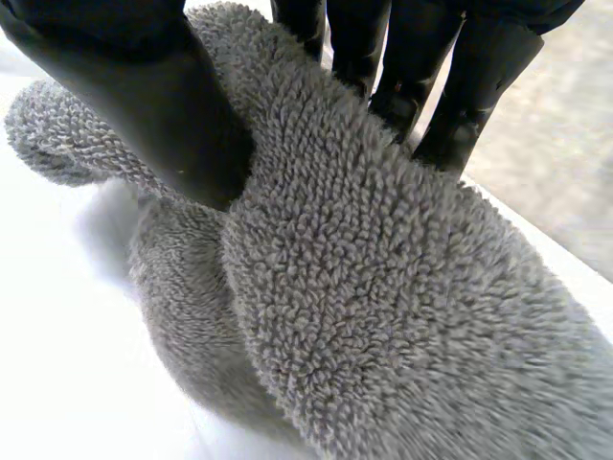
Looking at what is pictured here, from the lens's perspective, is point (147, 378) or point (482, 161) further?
point (482, 161)

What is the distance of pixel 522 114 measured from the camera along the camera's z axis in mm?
538

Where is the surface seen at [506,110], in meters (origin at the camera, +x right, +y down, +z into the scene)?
(0.301, -0.172, 0.555)

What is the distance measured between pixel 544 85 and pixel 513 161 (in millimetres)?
107

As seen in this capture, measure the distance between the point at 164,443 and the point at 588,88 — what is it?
0.602 meters

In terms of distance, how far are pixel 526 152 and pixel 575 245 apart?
144 mm

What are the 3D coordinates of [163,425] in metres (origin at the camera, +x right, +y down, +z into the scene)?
(-0.089, 0.127, 0.238)

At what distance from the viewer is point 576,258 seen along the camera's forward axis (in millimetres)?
498

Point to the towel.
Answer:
(382, 287)

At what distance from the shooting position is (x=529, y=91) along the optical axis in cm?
53.0

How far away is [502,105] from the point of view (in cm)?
55.8

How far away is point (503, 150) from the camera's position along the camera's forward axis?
562mm

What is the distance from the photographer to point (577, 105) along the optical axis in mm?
490

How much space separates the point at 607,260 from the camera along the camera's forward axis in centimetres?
47.8

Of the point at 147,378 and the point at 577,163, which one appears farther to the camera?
the point at 577,163

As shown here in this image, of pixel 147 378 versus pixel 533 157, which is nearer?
pixel 147 378

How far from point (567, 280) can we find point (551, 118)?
0.222 m

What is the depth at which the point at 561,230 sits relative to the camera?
0.513 m
